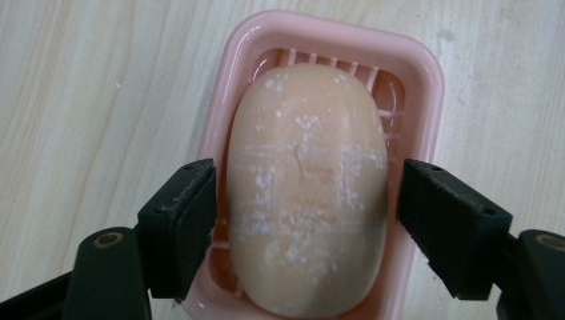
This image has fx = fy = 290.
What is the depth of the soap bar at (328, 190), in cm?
9.0
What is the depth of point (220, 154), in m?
0.105
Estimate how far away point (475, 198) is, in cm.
7.1
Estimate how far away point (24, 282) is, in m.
0.139
